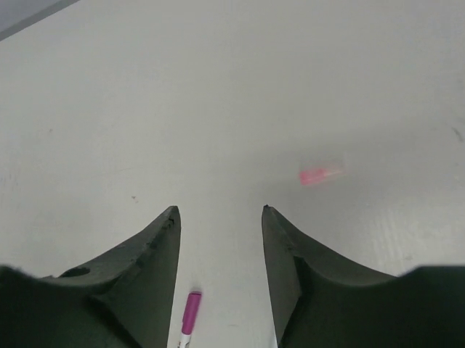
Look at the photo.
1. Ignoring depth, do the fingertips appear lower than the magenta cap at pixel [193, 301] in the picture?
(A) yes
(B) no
B
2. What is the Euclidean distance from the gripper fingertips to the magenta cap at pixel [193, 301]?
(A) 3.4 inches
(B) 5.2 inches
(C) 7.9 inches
C
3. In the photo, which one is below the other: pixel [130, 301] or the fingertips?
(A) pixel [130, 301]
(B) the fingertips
A
